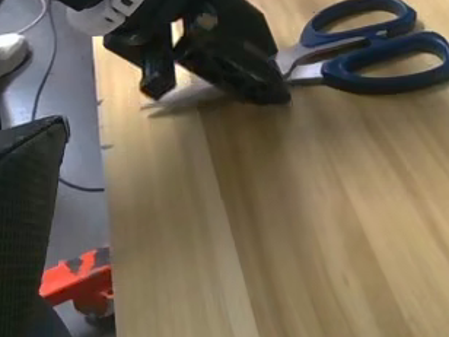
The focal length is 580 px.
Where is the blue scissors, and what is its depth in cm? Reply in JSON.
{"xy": [343, 53], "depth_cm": 33.8}
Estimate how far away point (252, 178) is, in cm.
27.5
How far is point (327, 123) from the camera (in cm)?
29.8
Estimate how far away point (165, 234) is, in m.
0.256
